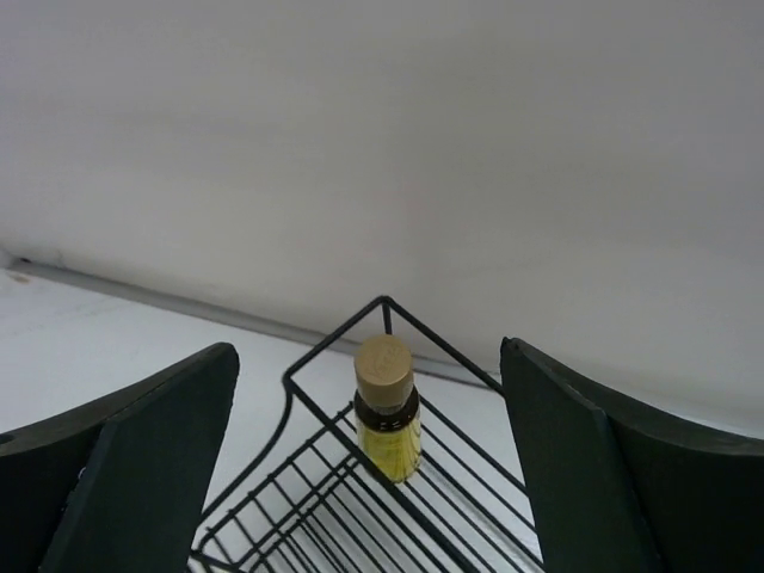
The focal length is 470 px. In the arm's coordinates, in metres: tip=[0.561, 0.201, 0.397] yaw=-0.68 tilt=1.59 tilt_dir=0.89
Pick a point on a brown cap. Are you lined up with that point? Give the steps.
Brown cap: pixel (384, 368)
Going straight down, the gripper lands: below the picture
Gap right in the picture ~ 0.003 m
Gap up in the picture ~ 0.033 m
Picture right, in the arm's axes = (cos(yaw), sin(yaw)) = (cos(-0.68), sin(-0.68)) = (0.778, -0.629)
Picture up, in the arm's axes = (-sin(yaw), cos(yaw)) = (0.629, 0.778)
Move = gap right * picture right + gap up * picture up = 0.003 * (0.778, -0.629) + 0.033 * (0.629, 0.778) = (0.023, 0.024) m
New position = tip + move = (0.561, 0.201) + (0.023, 0.024) = (0.584, 0.225) m
Length of the move = sqrt(0.023**2 + 0.024**2) = 0.033 m
Lined up (within 0.02 m)? 0.033 >= 0.02, so no
